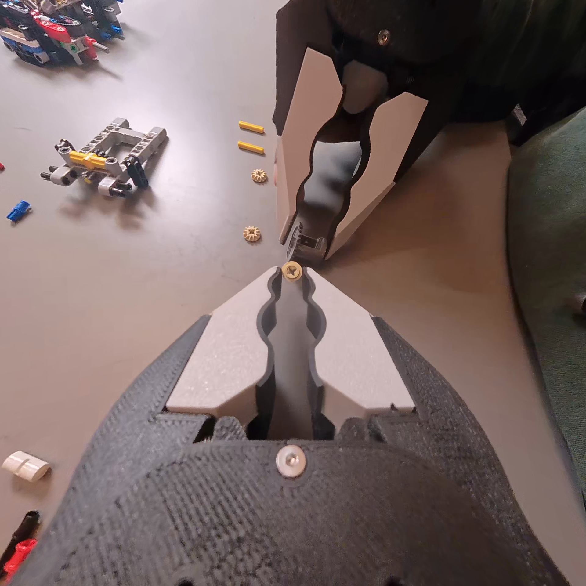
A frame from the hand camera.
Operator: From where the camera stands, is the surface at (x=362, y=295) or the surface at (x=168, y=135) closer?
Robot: surface at (x=362, y=295)
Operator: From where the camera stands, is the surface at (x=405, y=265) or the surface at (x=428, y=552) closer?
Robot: surface at (x=428, y=552)
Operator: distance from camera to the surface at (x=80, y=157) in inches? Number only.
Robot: 6.6
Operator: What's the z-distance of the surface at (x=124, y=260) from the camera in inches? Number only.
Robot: 6.7
